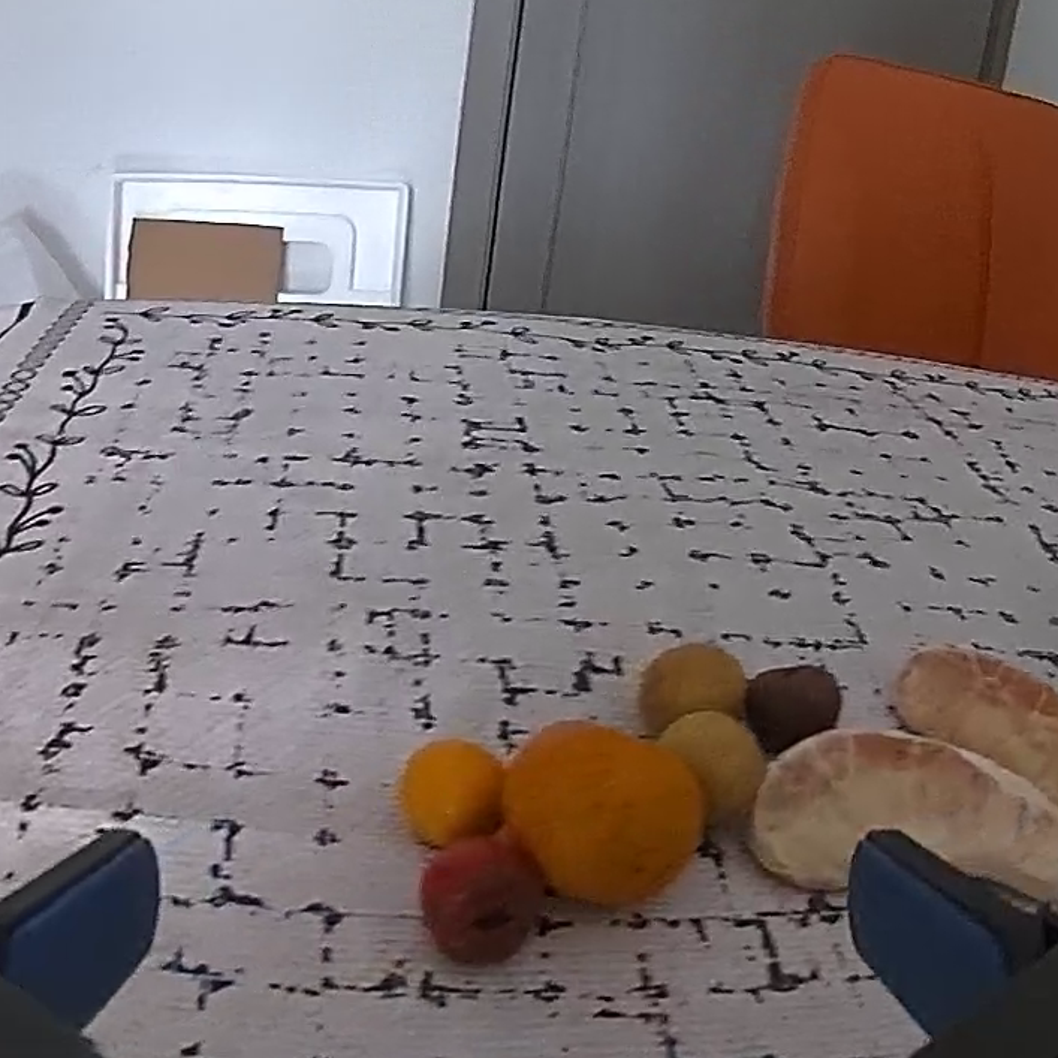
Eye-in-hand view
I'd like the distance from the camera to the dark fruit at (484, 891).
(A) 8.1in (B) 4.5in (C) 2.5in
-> (A)
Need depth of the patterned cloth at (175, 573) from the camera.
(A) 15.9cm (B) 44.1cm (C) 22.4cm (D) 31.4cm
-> (D)
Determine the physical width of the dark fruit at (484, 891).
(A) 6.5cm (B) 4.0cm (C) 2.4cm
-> (C)
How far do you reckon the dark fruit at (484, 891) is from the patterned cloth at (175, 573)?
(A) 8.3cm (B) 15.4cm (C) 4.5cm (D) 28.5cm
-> (B)
